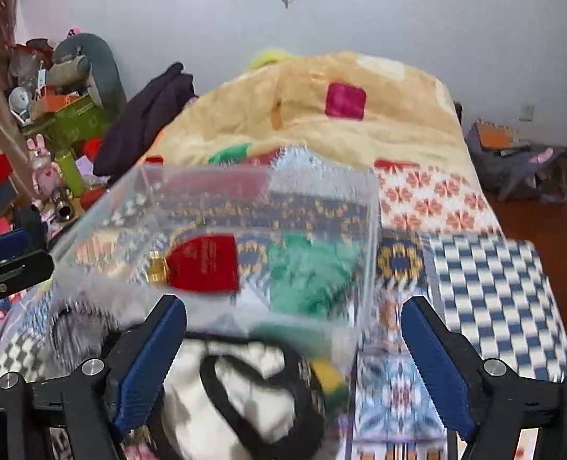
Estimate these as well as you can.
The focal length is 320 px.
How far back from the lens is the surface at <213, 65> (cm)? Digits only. 144.7
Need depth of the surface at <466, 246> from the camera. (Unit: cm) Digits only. 28.8
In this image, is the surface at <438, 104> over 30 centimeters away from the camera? Yes.
